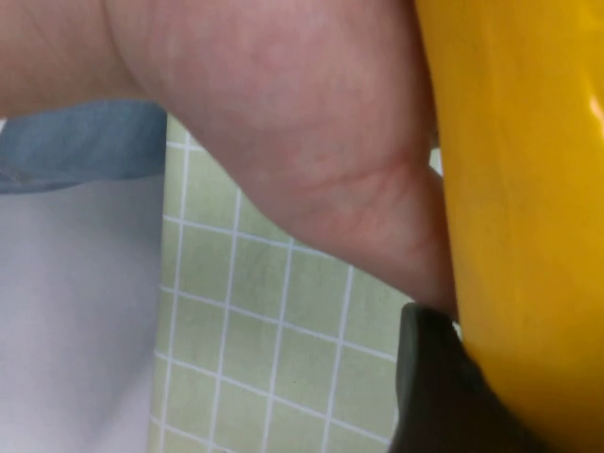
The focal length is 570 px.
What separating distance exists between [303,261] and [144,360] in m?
0.416

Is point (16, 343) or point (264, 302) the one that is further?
point (16, 343)

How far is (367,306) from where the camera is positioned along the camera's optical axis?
327 mm

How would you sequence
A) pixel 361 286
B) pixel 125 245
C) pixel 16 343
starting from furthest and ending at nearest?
pixel 125 245 > pixel 16 343 > pixel 361 286

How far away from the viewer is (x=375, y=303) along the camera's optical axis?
1.064 feet

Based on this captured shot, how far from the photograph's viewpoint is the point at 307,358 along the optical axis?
35.1 cm

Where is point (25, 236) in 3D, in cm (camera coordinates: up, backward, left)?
(0.3, -57.1, 27.0)

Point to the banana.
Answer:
(519, 189)

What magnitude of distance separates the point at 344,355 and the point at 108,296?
0.395 metres

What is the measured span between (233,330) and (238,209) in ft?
0.263

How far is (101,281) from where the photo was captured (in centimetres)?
64.2

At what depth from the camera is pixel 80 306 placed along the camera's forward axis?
620 millimetres

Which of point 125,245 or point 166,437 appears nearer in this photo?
point 166,437

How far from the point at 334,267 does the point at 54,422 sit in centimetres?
40.3

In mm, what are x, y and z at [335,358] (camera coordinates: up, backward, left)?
(-71, -341, -22)

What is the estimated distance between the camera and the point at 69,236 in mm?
611

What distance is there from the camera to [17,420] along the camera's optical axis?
55.2 cm

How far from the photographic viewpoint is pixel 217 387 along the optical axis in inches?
15.34
